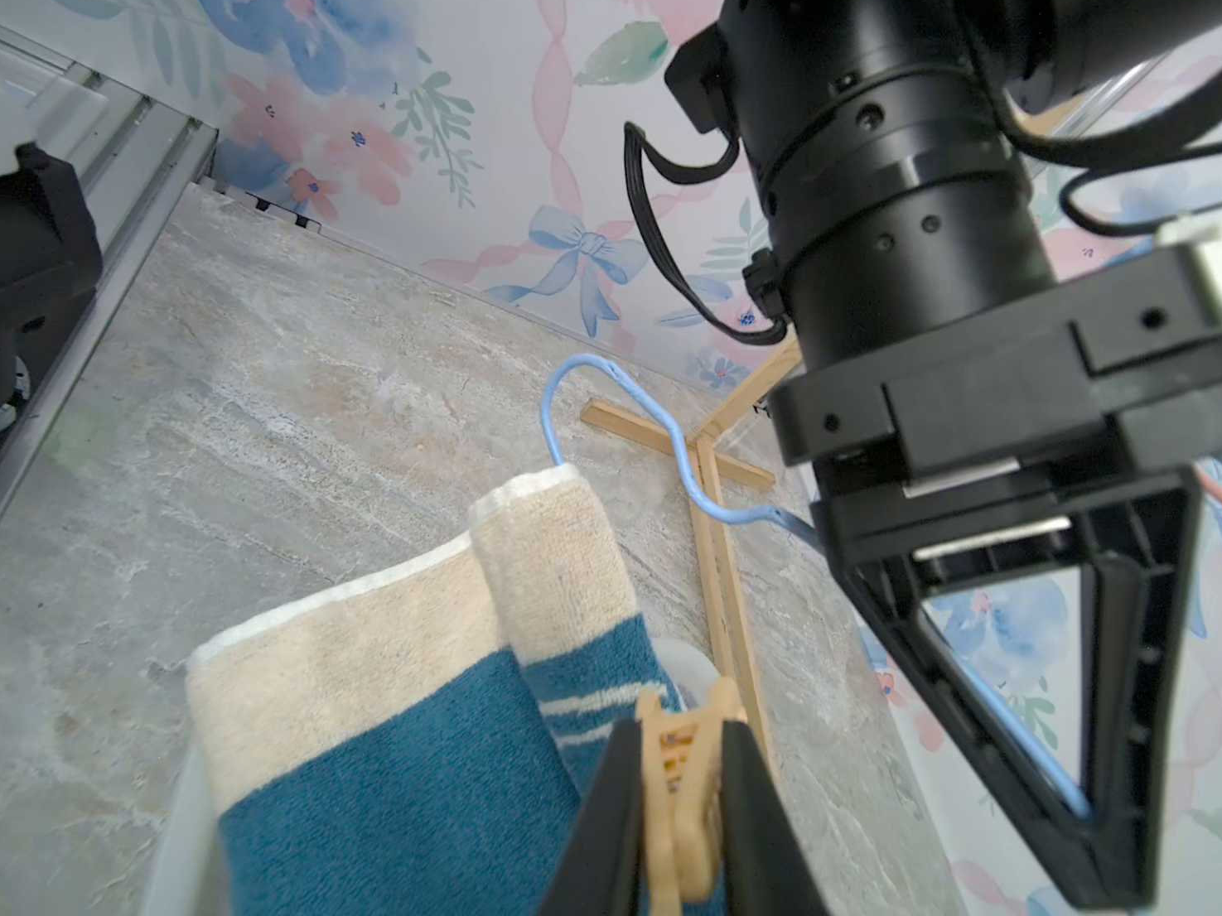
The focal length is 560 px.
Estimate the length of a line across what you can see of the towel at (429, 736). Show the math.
Actual size ≈ 13.5 cm
Edge pixels: (220, 819), (652, 648)
Size in the image = sqrt((652 - 220)^2 + (819 - 648)^2) = 465 px
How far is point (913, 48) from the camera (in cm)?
11.7
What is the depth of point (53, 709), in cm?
24.4
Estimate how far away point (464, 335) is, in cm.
53.3
